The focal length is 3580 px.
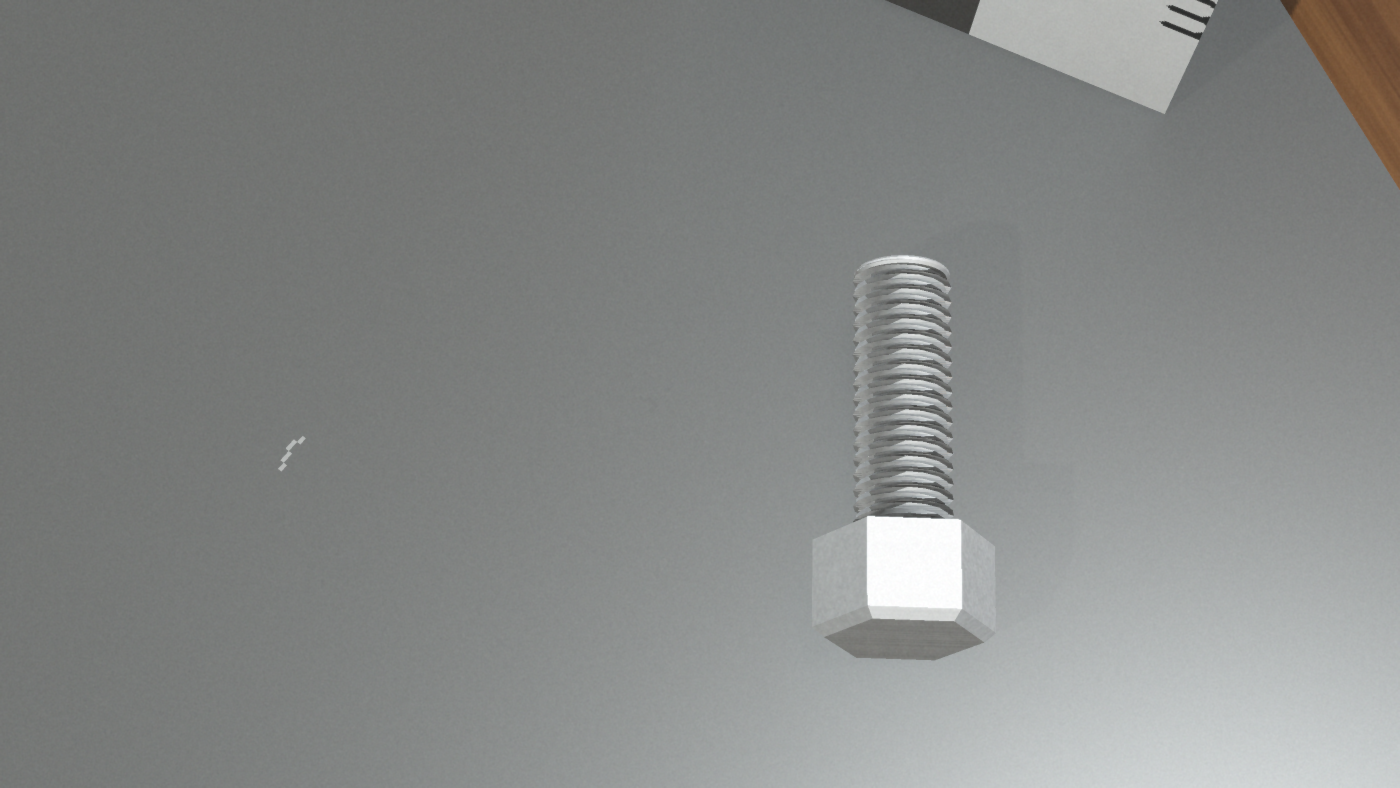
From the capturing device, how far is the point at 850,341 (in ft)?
1.923

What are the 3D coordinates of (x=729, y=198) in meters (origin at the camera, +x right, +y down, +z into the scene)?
(0.005, -0.032, 0.593)

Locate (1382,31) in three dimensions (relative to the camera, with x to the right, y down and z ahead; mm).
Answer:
(111, -59, 583)

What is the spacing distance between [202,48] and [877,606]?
0.151 m

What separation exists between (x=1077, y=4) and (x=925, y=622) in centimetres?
10.8

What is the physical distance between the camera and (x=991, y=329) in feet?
1.931

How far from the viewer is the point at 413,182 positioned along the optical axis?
590mm

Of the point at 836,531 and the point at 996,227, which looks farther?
the point at 996,227

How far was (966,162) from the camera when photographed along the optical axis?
59.9cm

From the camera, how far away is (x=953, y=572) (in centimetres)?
54.7

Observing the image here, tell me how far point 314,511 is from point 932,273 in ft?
0.346

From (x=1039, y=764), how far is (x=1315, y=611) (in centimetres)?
5.3

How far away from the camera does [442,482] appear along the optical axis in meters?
0.572

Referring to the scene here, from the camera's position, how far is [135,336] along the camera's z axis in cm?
57.7

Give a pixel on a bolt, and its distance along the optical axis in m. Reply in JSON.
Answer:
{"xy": [903, 518], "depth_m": 0.550}

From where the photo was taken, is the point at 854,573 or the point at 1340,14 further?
the point at 1340,14

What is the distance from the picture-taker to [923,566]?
0.547m
